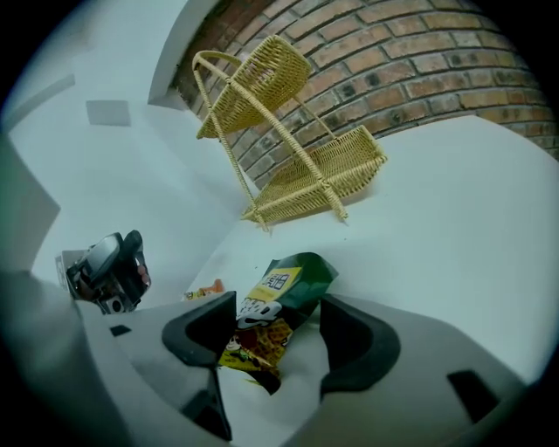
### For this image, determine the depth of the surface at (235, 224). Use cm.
approx. 49.1 cm

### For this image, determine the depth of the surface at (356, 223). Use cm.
approx. 14.4 cm

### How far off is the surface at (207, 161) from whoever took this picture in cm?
approx. 47.5 cm

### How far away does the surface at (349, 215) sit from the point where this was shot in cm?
approx. 16.1 cm

